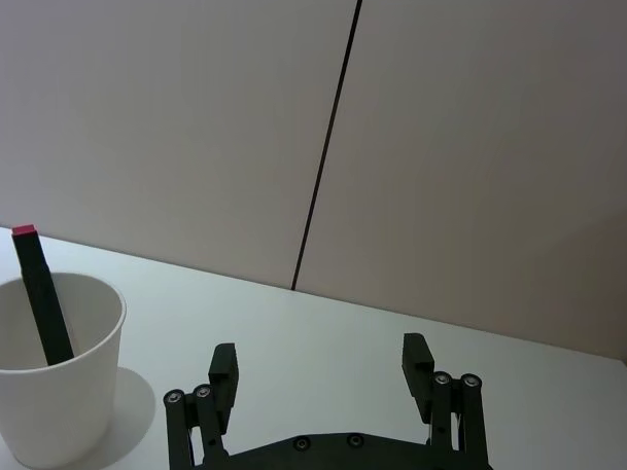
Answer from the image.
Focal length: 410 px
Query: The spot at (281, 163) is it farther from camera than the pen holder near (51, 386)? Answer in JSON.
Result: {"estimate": true}
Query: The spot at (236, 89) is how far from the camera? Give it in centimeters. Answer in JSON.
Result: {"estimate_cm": 44.8}
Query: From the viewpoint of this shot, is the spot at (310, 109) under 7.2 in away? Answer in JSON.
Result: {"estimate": false}
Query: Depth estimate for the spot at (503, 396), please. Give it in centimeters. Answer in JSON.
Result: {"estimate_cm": 52.1}
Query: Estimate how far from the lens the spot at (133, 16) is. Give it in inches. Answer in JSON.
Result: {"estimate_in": 16.3}
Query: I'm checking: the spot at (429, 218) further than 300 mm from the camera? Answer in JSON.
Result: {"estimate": true}
